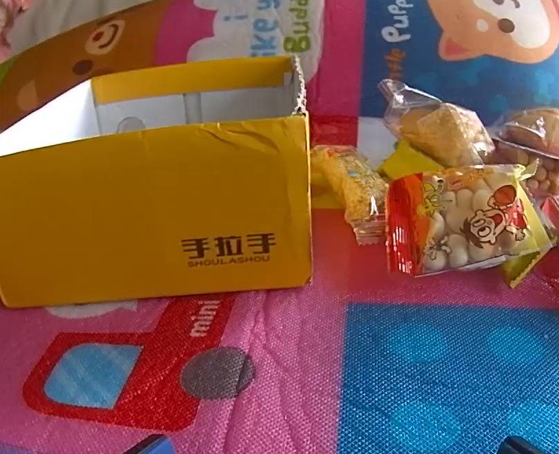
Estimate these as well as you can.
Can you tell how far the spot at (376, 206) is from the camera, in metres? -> Approx. 0.259 metres.
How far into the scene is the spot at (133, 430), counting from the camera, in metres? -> Approx. 0.161 metres.
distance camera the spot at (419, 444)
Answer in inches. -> Approx. 5.9 inches.
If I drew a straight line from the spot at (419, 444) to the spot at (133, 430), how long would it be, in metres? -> Approx. 0.096 metres.
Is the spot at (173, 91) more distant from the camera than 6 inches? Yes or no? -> Yes.
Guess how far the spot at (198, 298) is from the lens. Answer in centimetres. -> Approx. 23.1 centimetres.
